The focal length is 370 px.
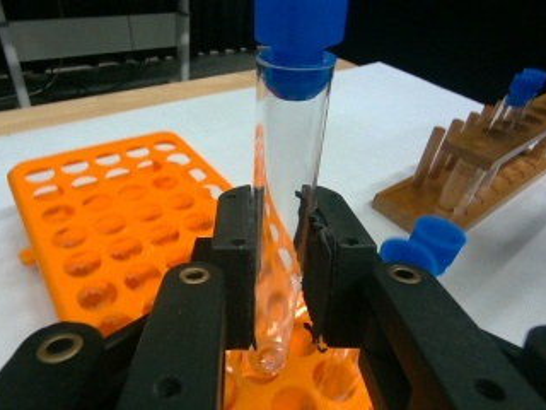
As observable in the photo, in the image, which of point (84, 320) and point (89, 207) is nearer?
point (84, 320)

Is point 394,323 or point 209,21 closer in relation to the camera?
point 394,323

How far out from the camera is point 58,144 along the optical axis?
342mm

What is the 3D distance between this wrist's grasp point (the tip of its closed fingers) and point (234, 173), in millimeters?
239

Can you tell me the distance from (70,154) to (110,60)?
2.087 m

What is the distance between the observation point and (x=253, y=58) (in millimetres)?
2533

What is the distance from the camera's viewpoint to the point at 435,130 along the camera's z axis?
0.317 meters

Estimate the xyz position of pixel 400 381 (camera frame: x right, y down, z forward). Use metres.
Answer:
(0.022, 0.031, 0.067)

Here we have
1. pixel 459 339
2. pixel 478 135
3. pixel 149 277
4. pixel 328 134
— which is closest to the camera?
pixel 459 339

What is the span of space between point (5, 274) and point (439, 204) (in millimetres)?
316

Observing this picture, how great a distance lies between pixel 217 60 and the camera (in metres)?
2.396

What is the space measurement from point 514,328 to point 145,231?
0.246 m

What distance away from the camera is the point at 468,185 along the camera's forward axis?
28.7cm

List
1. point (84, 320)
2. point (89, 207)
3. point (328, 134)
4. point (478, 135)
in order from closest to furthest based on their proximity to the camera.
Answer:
point (84, 320), point (89, 207), point (478, 135), point (328, 134)

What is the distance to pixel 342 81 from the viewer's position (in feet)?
1.925

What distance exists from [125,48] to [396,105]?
1.509m

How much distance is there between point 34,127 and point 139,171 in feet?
0.763

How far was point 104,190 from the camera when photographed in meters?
0.227

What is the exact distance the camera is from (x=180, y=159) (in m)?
0.297

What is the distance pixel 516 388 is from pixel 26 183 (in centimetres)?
25.6

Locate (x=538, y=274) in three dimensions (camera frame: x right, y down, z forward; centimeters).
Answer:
(20.5, 5.4, 30.3)

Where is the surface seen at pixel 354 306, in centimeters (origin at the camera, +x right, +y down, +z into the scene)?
(1.7, 2.1, 8.0)

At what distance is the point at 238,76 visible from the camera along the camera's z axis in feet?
1.963

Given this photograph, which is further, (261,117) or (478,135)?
(478,135)

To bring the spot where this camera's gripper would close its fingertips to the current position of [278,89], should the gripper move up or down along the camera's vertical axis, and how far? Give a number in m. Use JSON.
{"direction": "up", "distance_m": 0.026}

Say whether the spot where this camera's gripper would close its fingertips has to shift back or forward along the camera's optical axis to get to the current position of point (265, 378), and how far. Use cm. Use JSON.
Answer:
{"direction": "forward", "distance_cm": 3.7}

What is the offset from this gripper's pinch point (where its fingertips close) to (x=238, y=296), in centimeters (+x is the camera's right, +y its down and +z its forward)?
(-0.8, 1.2, -3.6)
